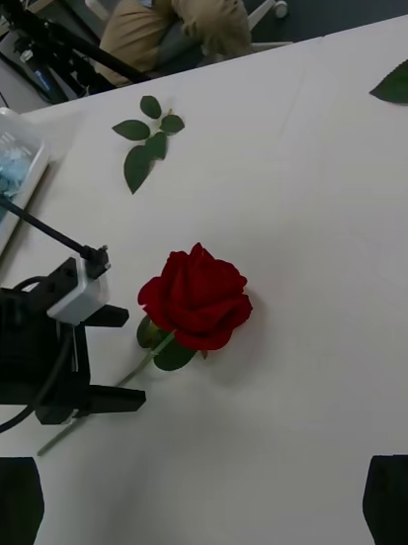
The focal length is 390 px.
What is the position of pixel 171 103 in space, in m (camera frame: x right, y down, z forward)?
(-0.050, -0.258, 0.590)

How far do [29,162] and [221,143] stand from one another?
1.415 feet

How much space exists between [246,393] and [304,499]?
87mm

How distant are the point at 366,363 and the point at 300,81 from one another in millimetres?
328

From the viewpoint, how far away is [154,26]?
1465 mm

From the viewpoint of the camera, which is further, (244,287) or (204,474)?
(244,287)

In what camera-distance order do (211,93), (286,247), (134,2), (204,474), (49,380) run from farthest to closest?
1. (134,2)
2. (211,93)
3. (286,247)
4. (204,474)
5. (49,380)

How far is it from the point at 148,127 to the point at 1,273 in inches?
14.60

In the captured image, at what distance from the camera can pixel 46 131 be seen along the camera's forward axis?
0.846m

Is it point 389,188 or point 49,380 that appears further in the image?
point 389,188

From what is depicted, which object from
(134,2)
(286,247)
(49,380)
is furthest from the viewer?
(134,2)

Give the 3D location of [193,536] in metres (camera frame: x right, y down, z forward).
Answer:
(-0.008, 0.207, 0.300)

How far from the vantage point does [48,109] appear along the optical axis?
89.9cm

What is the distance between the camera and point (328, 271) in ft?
1.083

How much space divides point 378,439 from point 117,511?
0.785 ft

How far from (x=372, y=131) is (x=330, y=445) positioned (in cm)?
27.7

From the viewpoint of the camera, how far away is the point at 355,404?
0.276 metres

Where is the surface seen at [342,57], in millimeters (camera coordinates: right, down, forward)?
(150, -233, 424)

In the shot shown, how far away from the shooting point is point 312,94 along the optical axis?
427 mm

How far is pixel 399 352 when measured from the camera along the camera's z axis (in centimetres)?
27.4

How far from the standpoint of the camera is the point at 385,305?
0.959ft

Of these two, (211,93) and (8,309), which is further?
(211,93)

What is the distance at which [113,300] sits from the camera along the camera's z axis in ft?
1.552
